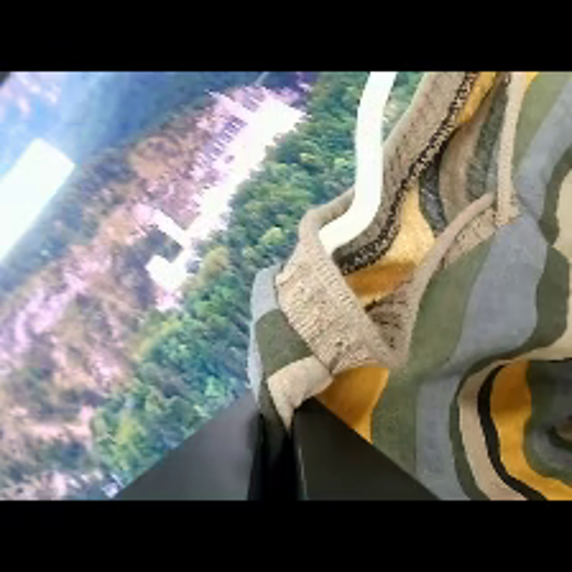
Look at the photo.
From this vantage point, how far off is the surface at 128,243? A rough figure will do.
0.57 m
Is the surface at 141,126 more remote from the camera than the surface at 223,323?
yep
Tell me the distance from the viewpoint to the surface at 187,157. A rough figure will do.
0.57 m
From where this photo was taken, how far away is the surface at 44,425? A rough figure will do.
0.54 m
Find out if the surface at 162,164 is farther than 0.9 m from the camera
nope
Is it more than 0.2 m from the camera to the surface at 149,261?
yep
